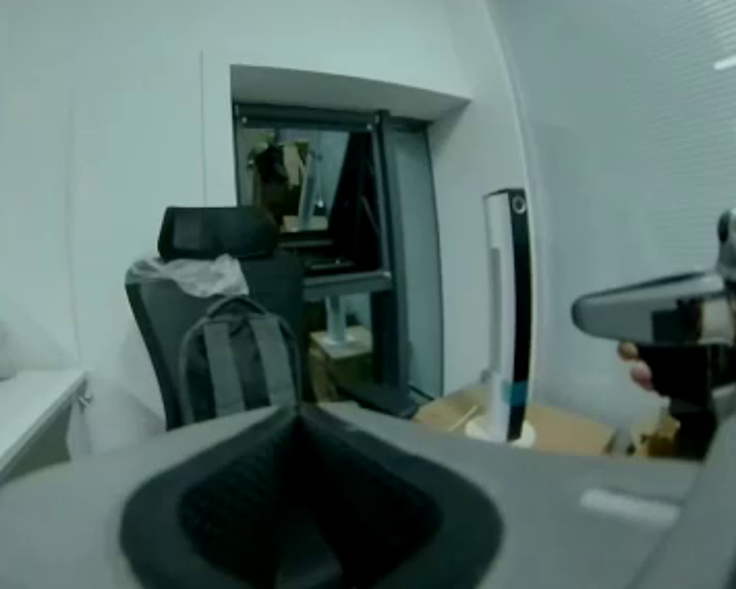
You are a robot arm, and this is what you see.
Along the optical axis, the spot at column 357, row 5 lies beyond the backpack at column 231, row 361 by 53.6 centimeters.
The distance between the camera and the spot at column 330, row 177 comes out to 210.2 centimeters.
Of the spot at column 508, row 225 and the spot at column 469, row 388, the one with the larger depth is the spot at column 469, row 388.
